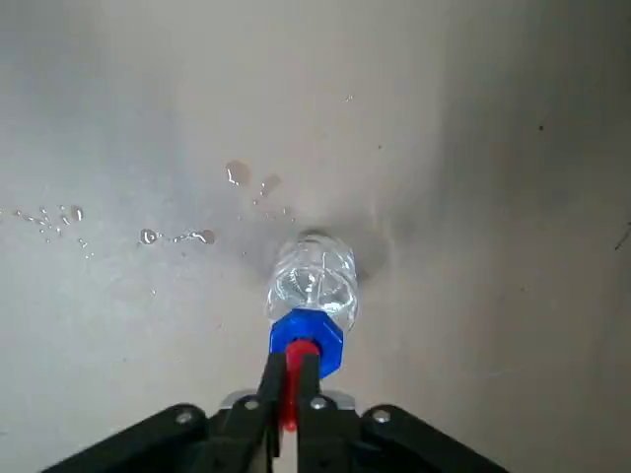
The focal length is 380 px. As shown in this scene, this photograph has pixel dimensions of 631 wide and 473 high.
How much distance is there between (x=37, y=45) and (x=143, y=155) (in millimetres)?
93

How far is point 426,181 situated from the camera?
256mm

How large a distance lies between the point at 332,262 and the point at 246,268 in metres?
0.081

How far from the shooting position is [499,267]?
27.0 cm

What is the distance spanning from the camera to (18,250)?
0.289 metres

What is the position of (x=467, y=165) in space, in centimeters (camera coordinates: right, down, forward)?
(10.0, -4.8, 25.1)

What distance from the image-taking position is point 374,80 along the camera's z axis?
0.240 metres

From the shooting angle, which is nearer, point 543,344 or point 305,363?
point 305,363

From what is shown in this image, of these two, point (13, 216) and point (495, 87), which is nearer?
point (495, 87)

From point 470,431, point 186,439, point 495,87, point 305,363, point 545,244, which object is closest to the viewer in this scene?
point 186,439

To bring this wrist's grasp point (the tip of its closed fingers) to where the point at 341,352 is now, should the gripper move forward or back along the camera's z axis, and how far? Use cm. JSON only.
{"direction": "forward", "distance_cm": 2.1}

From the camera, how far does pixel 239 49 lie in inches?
9.44

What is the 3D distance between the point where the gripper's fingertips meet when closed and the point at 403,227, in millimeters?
144

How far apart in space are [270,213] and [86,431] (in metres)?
0.263

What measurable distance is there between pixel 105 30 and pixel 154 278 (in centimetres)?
17.0

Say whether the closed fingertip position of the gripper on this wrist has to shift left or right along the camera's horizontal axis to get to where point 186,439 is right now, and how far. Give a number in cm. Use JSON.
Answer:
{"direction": "left", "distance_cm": 2.5}

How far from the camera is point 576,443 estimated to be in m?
0.309

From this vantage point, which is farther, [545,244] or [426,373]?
[426,373]

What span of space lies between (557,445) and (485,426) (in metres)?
0.062

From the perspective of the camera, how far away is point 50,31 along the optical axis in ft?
0.799

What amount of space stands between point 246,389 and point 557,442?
257 millimetres

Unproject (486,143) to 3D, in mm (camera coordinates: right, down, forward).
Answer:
(110, -62, 247)

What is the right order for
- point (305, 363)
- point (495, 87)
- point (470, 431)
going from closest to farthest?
point (305, 363) → point (495, 87) → point (470, 431)

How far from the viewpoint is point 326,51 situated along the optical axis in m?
0.237

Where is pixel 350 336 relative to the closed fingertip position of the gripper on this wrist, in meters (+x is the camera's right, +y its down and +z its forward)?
(0.034, 0.021, 0.137)

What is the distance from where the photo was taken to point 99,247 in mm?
284

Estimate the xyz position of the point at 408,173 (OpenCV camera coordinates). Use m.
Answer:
(0.061, -0.043, 0.255)
